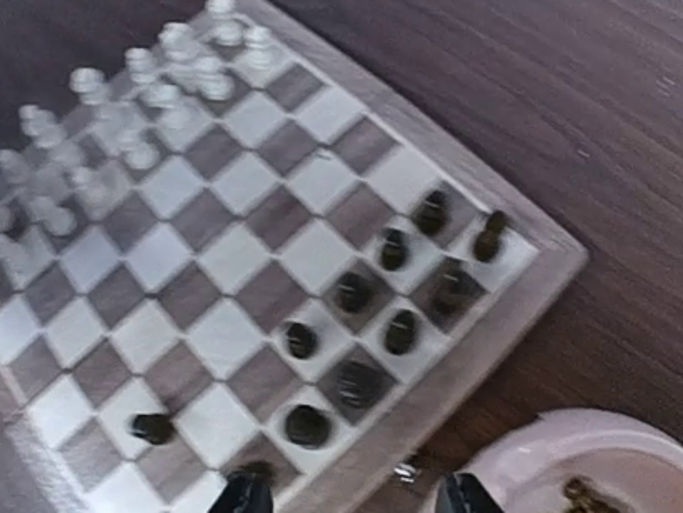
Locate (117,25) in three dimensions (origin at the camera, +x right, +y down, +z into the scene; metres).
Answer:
(-0.175, -0.175, 0.388)

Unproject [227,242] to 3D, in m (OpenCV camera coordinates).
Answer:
(-0.059, -0.007, 0.287)

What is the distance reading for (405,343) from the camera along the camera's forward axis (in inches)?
9.93

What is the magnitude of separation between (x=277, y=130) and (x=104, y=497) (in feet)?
0.706

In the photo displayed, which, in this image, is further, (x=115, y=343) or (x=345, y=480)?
(x=115, y=343)

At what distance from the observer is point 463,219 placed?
0.283m

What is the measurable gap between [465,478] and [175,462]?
0.194m

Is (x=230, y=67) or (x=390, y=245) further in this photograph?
(x=230, y=67)

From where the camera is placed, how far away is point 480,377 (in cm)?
25.4

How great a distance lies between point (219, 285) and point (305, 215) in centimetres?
5.7

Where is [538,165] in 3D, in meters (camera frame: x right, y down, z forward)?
(0.117, -0.052, 0.318)

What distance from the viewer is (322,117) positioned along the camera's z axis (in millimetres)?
310

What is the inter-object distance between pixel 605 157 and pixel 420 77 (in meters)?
0.128

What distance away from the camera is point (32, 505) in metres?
0.264

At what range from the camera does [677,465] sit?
0.676 ft

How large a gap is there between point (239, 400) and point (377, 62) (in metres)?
0.229

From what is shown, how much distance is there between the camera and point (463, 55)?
0.353 metres

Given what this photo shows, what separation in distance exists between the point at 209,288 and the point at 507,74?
23.0cm

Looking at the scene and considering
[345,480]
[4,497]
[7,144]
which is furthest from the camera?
[7,144]

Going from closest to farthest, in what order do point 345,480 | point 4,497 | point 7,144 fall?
1. point 345,480
2. point 4,497
3. point 7,144

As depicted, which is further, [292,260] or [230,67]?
[230,67]

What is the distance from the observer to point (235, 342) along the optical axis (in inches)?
10.53

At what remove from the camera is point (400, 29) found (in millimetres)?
365
